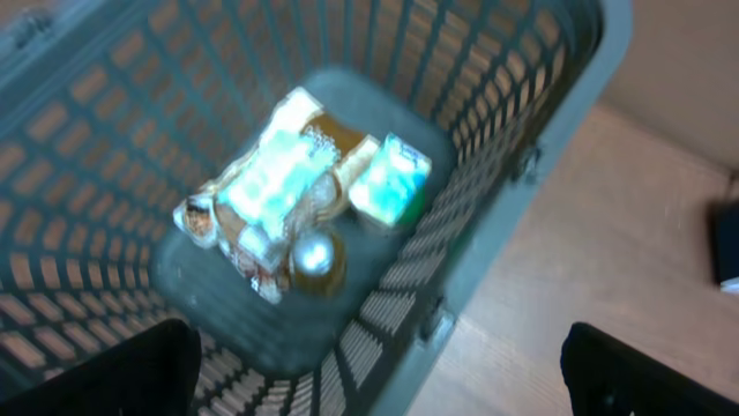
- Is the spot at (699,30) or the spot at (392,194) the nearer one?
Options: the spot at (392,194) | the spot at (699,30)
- the spot at (392,194)
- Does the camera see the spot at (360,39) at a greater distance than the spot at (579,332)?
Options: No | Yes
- Yes
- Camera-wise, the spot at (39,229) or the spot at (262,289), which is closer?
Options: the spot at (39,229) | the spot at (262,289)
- the spot at (39,229)
